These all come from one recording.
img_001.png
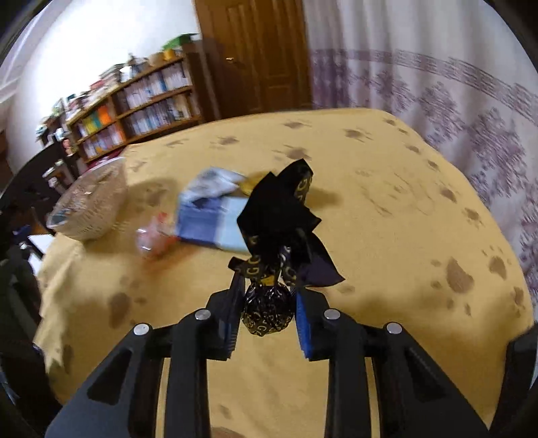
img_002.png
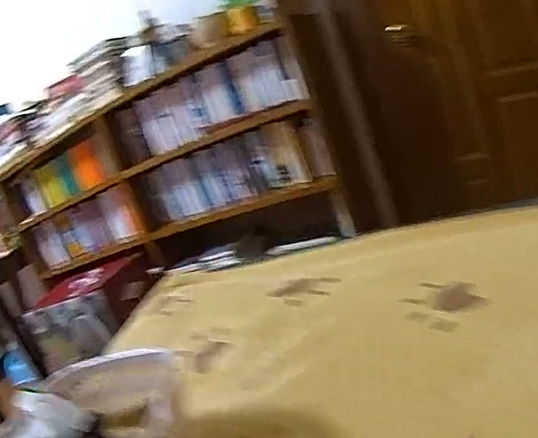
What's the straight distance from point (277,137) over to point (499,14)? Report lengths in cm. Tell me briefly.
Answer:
Just about 80.0 centimetres.
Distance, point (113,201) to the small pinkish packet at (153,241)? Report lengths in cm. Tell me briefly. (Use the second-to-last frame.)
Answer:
Just about 14.0 centimetres.
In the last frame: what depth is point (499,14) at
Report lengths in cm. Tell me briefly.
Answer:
Depth: 139.9 centimetres.
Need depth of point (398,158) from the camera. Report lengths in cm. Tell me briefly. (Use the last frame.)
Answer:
It's roughly 171.2 centimetres from the lens.
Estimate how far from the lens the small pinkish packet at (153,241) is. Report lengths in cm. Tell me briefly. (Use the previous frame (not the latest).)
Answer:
Approximately 21.0 centimetres.
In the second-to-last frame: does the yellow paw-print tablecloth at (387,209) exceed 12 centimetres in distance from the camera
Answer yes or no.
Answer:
Yes.
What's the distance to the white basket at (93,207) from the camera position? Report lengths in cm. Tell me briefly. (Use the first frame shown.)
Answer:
I'd say 21.4 centimetres.
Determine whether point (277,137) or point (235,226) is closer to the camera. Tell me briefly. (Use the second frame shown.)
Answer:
Point (277,137).
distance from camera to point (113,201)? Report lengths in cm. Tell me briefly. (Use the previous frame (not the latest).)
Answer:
Looks like 26.4 centimetres.
